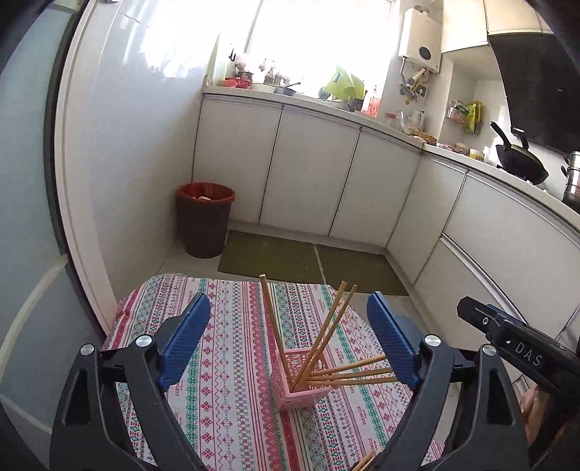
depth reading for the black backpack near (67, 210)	no black backpack in this image
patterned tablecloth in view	true
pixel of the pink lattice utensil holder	(298, 393)
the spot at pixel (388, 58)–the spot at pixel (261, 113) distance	120.2 centimeters
